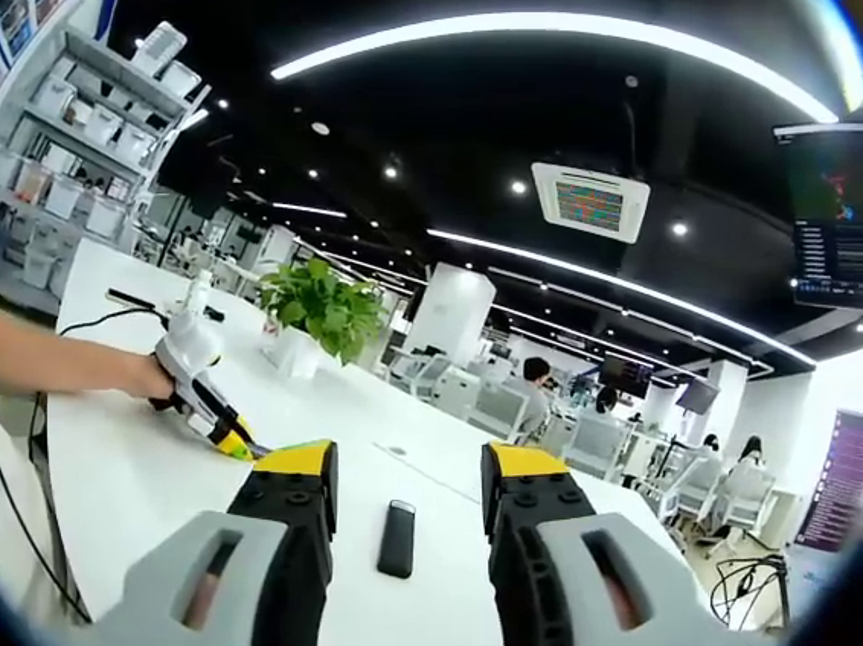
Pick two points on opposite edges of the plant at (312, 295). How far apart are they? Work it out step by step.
Actual size ≈ 32.7 cm
Opposite edges: (277, 273), (376, 334)
Size in the image = √((376 - 277)² + (334 - 273)²) = 116 px
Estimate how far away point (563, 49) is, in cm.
143.1
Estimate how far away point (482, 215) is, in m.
4.160
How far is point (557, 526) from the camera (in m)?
0.055
